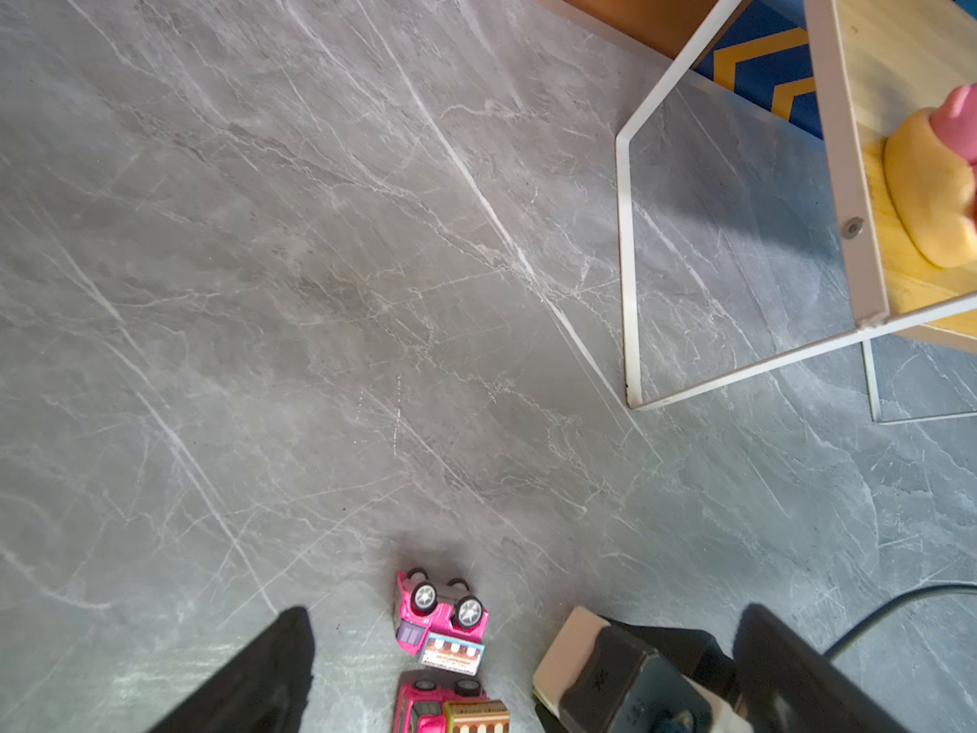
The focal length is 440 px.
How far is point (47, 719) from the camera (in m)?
0.168
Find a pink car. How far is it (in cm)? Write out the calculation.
Pixel: (442, 615)
Endpoints: (397, 610), (484, 631)
Size in the image = √((484 - 397)² + (631 - 610)²) = 89 px
Real size ≈ 4.5 cm
Depth = focal length × real size / size in the image = 440 × 4.5 / 89 = 22.2 cm
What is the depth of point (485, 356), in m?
0.268
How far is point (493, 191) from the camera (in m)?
0.292
